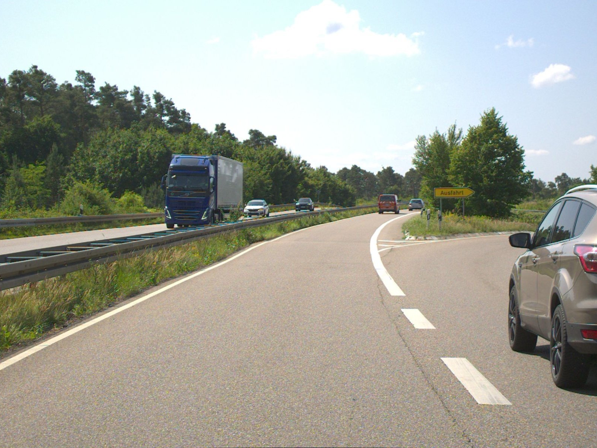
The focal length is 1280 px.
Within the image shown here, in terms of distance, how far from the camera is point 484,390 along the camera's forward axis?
34.7ft

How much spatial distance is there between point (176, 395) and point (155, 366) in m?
1.79

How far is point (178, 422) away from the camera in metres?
8.98

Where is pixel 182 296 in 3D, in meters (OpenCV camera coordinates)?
(-1.86, 1.15, 20.43)

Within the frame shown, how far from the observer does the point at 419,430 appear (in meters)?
8.69

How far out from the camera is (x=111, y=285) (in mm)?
19015

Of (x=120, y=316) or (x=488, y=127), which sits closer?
(x=120, y=316)

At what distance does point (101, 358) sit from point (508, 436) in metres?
5.25

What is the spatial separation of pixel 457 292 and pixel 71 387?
40.9 feet

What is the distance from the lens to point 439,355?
512 inches

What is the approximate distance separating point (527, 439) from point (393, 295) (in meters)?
13.0

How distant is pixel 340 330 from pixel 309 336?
0.84 metres

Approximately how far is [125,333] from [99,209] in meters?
52.1

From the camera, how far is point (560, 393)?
403 inches

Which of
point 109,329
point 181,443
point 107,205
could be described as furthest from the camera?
point 107,205

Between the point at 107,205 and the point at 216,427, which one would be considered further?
the point at 107,205

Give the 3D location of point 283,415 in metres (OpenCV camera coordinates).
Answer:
(-0.11, 1.38, 9.29)

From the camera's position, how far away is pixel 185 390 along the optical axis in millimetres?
10483

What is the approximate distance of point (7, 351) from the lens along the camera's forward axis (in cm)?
1280

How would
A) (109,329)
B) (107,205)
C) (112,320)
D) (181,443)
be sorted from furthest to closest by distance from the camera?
1. (107,205)
2. (112,320)
3. (109,329)
4. (181,443)

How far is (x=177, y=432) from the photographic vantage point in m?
8.53

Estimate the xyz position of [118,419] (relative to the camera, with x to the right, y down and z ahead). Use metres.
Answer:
(-1.28, 1.37, 9.08)

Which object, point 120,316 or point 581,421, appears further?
point 120,316
